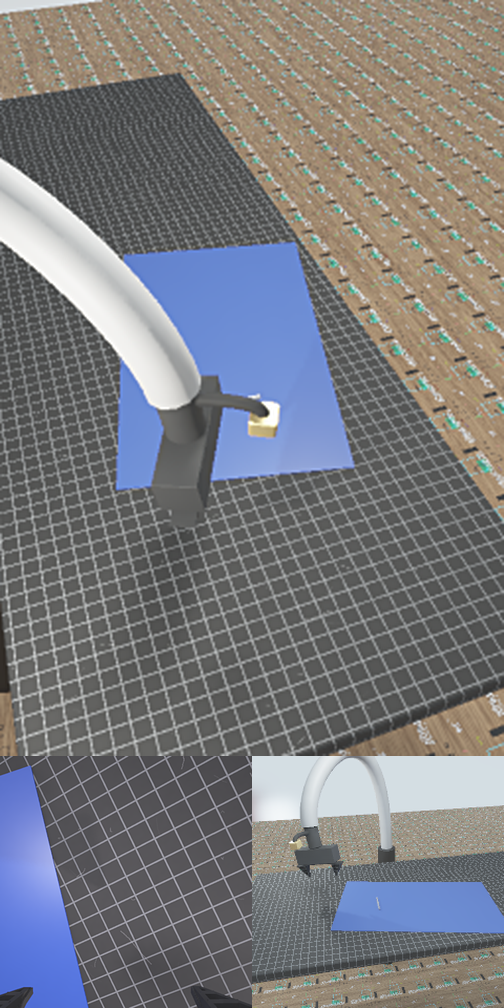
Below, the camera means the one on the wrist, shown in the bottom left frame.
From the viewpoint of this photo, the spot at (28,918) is 0.235m away.
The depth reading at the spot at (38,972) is 0.237m.
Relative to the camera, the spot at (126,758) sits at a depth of 0.207m.
